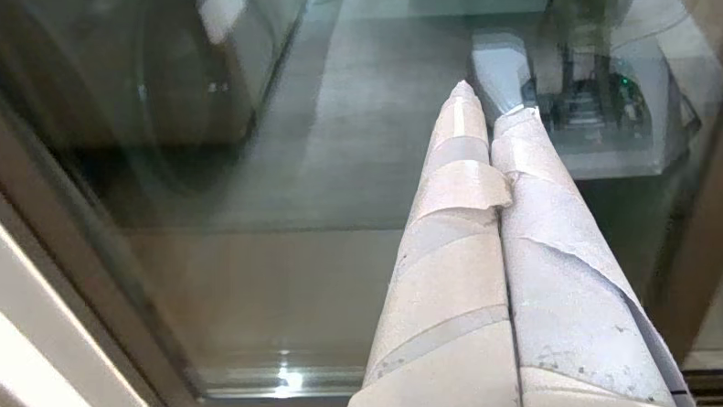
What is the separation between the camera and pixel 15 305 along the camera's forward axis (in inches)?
37.89

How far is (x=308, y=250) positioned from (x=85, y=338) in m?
0.466

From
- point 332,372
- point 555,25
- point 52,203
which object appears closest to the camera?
point 555,25

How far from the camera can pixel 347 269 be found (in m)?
0.979

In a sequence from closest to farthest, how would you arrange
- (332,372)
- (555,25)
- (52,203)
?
(555,25) < (52,203) < (332,372)

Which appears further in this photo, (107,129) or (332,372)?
(332,372)

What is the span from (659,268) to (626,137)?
0.861ft

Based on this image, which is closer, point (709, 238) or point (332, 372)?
point (709, 238)

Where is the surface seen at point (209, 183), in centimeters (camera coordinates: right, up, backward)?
(-20.9, 2.8, -86.2)

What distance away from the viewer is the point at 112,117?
79.1 cm

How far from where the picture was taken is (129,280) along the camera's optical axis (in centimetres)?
102.9

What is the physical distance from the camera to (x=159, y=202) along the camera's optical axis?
0.898 metres

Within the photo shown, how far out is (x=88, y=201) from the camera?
90.3cm

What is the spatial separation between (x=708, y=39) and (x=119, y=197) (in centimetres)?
80.5

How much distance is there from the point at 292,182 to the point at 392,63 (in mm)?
245

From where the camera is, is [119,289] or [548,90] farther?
[119,289]

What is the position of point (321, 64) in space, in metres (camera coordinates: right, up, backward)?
(-0.045, 0.163, -0.702)

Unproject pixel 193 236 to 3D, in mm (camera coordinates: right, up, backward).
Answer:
(-253, -51, -947)

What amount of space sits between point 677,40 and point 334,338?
79.0cm

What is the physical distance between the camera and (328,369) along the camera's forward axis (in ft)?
4.006

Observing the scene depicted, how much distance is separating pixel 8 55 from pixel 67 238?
29.9 centimetres

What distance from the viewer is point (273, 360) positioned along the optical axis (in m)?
1.208

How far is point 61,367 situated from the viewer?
1.060 metres
